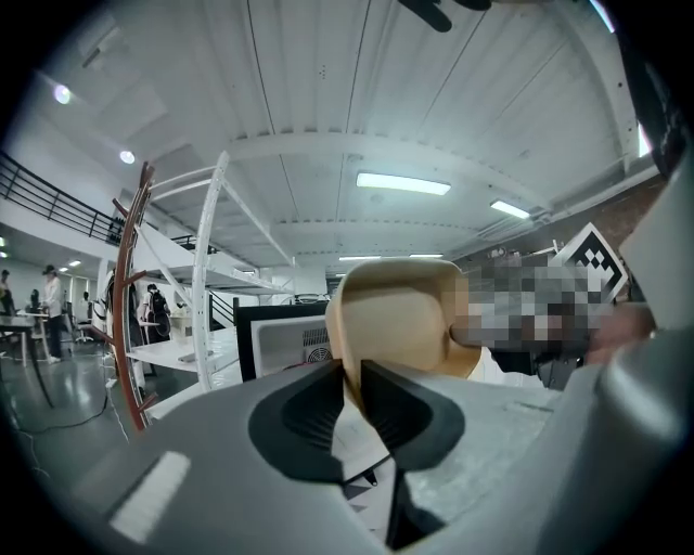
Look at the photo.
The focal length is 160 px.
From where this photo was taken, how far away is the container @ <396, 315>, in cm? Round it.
Approx. 16 cm.
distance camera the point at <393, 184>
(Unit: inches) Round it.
Approx. 65 in.
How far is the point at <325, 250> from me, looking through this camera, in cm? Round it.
Approx. 479 cm.
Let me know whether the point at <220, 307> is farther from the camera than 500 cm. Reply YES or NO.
NO.
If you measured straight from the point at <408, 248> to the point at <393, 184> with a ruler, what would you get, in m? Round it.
Approx. 3.47 m.
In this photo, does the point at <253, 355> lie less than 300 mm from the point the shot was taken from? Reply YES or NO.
YES.
